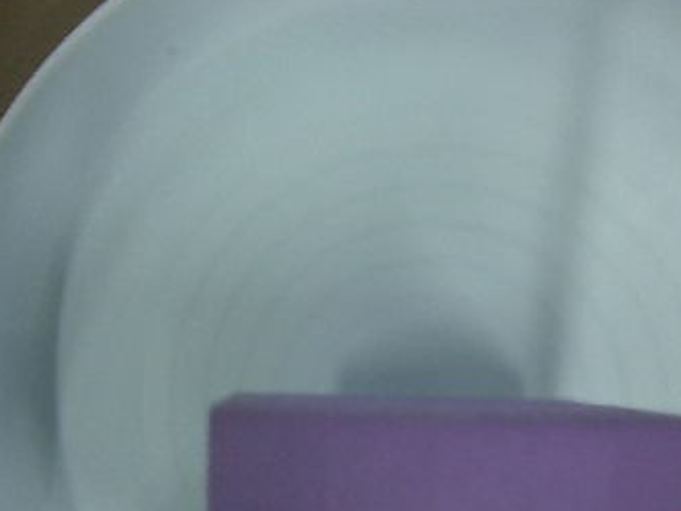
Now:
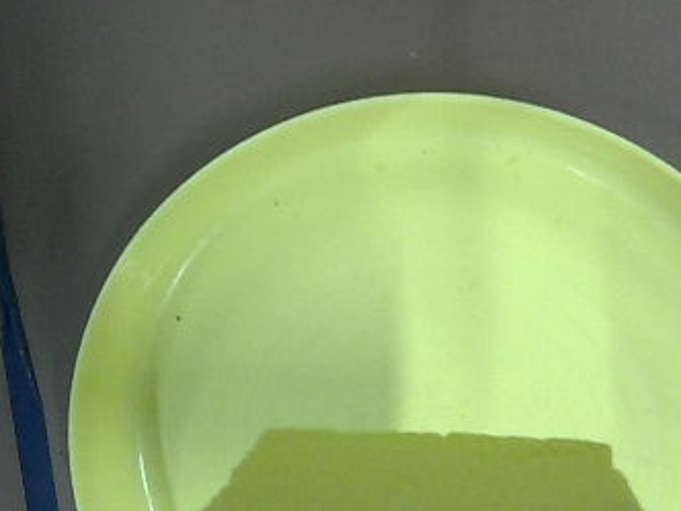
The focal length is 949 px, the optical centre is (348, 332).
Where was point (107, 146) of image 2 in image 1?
out of view
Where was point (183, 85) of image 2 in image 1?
out of view
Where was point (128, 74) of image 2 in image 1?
out of view
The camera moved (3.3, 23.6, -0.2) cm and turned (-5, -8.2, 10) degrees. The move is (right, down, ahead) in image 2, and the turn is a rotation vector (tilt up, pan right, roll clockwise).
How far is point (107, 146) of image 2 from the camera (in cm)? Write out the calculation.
In image 1: out of view, so can't triangulate
Depth ≈ 24.5 cm
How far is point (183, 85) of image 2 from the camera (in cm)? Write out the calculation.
In image 1: out of view, so can't triangulate
Depth ≈ 23.7 cm
